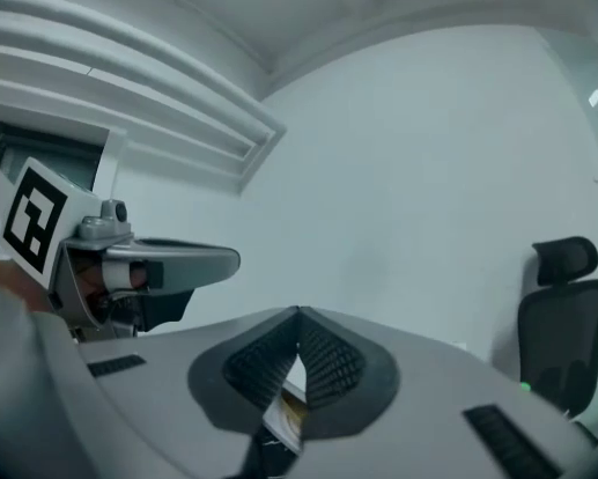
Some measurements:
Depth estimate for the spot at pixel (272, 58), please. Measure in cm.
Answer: 141.9
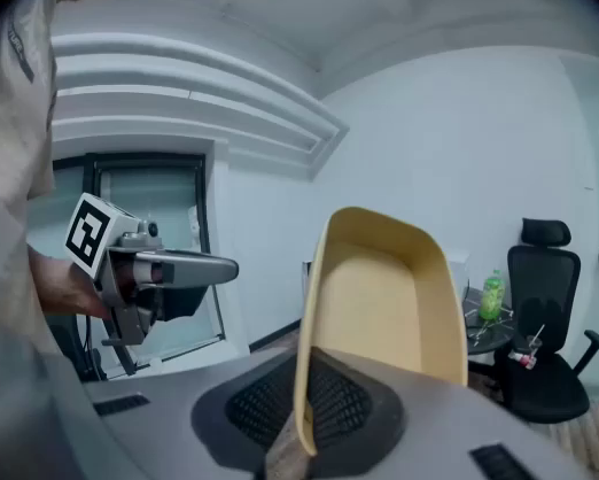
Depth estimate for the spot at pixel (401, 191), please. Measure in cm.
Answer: 119.9
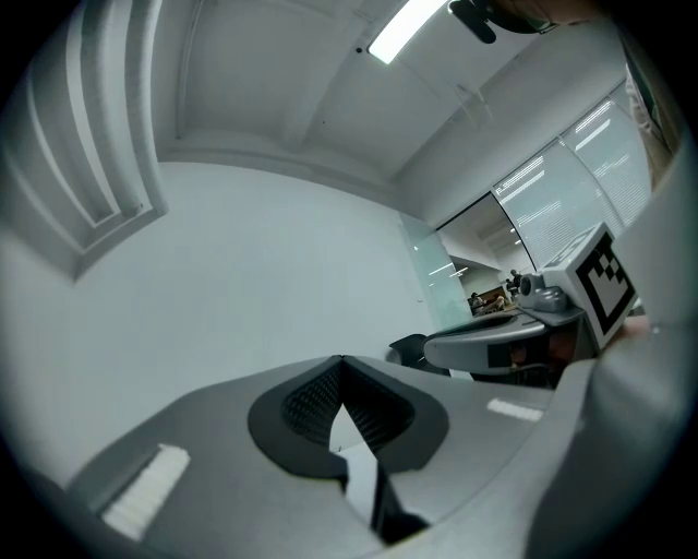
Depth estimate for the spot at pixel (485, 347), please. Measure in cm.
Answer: 9.3
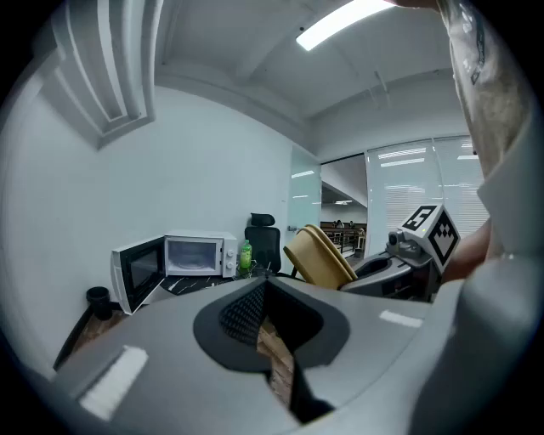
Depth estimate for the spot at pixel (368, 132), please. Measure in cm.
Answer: 174.3
